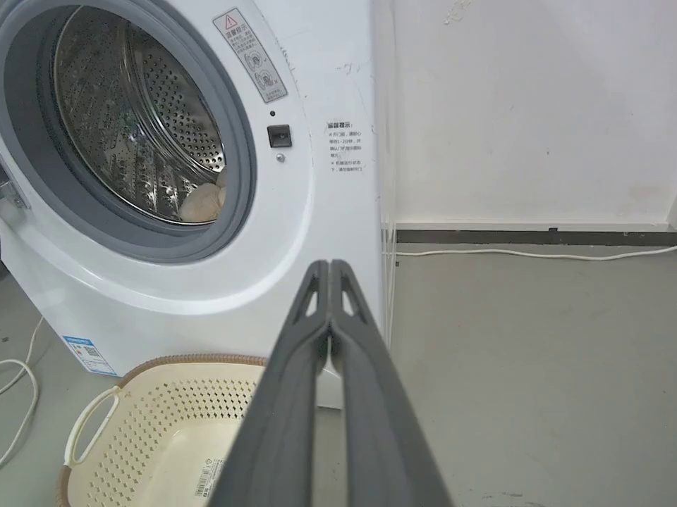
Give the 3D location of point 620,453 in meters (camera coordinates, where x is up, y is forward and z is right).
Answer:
(-0.295, 0.511, 0.416)

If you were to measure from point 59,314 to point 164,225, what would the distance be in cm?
26.1

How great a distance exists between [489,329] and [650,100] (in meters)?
0.562

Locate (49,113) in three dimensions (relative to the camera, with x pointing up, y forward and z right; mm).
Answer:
(193, 441, -398)

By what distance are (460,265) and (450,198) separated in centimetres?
17.3

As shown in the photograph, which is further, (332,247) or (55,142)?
(55,142)

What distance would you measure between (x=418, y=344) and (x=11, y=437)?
31.82 inches

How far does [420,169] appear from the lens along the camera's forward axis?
33.70 inches

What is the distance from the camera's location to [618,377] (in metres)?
0.607

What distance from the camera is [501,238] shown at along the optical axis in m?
0.913

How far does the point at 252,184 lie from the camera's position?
38.1 cm

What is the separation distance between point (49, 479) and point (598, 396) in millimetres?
934

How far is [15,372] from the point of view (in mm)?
729

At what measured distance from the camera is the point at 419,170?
33.81 inches

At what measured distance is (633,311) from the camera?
71.5cm

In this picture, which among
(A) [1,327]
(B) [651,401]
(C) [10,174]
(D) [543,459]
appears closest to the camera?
(C) [10,174]

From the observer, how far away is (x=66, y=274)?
500mm

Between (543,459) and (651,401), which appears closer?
(543,459)

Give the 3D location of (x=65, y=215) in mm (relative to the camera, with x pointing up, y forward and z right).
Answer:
(54, 454, -381)

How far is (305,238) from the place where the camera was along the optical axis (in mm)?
380

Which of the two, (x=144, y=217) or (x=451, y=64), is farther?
(x=451, y=64)

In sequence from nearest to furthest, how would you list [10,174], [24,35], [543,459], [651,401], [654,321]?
[24,35], [10,174], [543,459], [651,401], [654,321]

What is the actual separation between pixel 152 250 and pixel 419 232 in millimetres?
683
